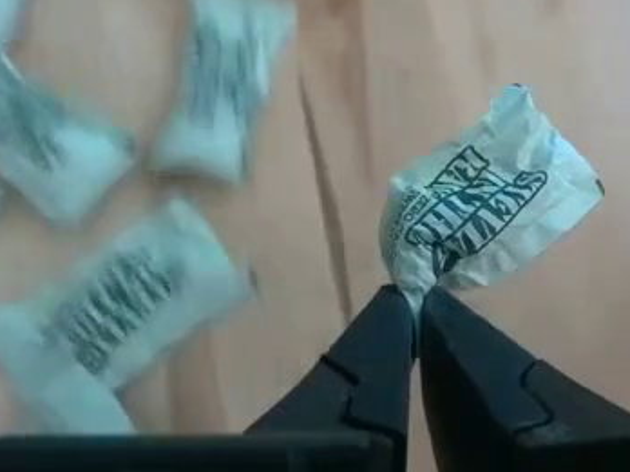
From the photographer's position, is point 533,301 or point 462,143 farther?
point 533,301

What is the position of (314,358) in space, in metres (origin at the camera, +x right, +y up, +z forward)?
(0.000, -0.030, 0.145)

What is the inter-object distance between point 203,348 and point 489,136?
0.084 metres

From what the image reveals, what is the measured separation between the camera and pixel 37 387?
140 millimetres

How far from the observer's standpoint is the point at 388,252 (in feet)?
0.352

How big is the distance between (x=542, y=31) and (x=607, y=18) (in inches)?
0.89

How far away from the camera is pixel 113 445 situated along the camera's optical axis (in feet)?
0.121

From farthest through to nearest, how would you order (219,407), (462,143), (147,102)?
(147,102) > (219,407) > (462,143)

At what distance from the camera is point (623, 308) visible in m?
0.149

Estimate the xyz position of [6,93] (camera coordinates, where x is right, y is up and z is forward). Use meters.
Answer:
(-0.078, 0.036, 0.155)

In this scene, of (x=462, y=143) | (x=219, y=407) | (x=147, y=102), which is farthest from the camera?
(x=147, y=102)

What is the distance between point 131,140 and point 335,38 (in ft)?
0.210

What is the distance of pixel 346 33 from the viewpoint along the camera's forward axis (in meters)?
0.171

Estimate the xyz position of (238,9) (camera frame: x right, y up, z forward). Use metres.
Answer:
(-0.021, 0.064, 0.167)

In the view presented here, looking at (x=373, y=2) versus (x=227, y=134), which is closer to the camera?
(x=227, y=134)

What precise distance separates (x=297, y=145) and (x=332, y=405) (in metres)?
0.106

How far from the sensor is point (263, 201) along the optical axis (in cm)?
15.6

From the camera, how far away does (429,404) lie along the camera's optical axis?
0.308ft

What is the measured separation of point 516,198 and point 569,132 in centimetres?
7.2

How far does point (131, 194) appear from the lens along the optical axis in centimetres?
15.6

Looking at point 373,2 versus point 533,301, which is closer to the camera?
point 533,301

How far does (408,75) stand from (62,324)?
4.38 inches

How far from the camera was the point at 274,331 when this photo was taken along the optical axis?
0.147 metres
